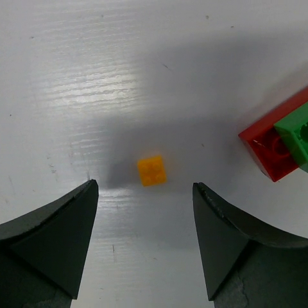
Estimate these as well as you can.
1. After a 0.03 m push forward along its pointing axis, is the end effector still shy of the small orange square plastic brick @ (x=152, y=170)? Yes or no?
no
